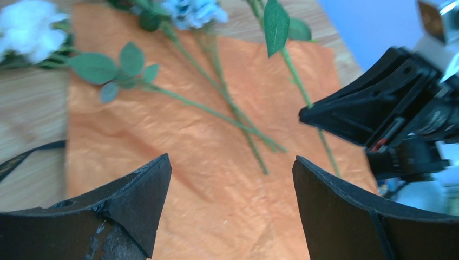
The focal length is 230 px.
How deep is the black strap near (12,163) relative to the fingertips, in the gripper's pointing direction, in cm? Use a full sentence.

Projected onto the approach axis, the distance from the fingertips to the black strap near (12,163) comes to 4.8 cm.

Which way should the end effector shift to line up with the black strap near (12,163), left or right? Use a full sentence.

Relative to my fingers, the black strap near (12,163) is on my left.

